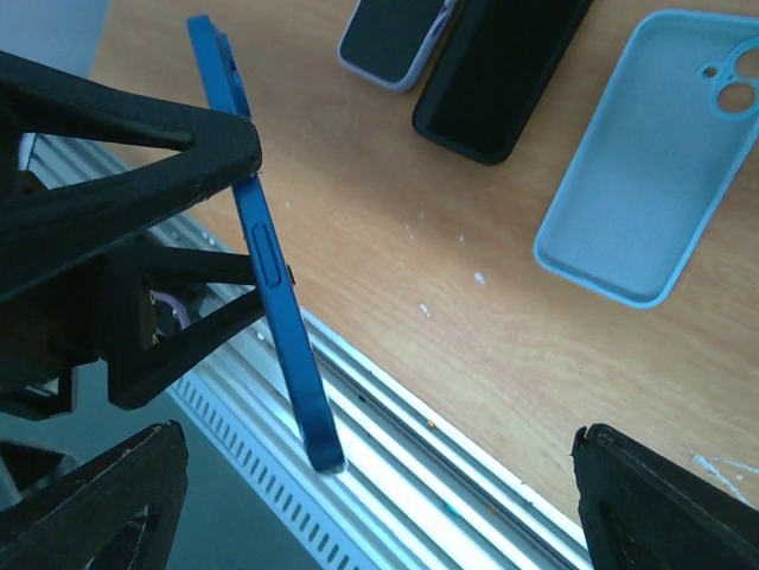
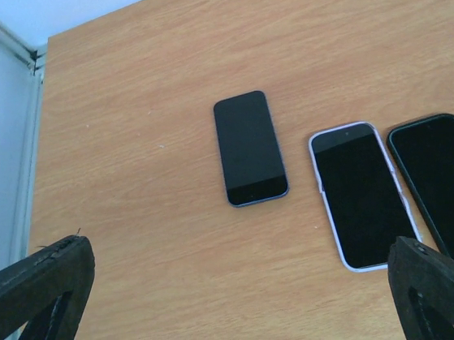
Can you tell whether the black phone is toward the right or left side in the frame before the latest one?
right
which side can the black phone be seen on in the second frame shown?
right
